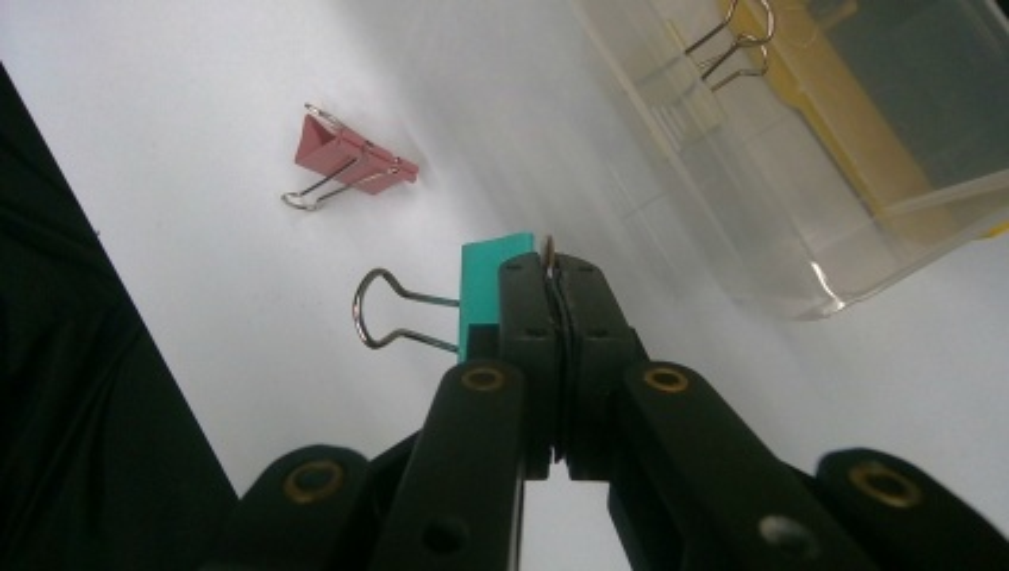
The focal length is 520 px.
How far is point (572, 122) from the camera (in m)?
0.229
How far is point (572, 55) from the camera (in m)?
0.231
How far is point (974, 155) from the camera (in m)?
0.154
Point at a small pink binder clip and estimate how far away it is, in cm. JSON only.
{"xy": [339, 153], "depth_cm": 19.5}
